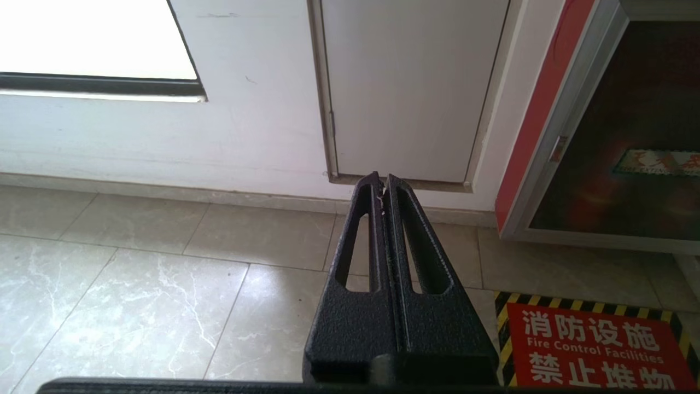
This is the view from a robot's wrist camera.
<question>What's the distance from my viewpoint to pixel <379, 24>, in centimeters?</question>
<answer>102.1 cm.</answer>
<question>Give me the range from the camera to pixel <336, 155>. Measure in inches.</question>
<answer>55.1 in.</answer>
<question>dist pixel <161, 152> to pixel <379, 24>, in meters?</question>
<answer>1.024 m.</answer>
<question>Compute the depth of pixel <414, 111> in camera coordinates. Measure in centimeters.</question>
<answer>120.9 cm.</answer>
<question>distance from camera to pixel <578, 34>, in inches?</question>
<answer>31.5 in.</answer>
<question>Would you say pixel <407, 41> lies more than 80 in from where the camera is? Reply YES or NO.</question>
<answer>NO.</answer>
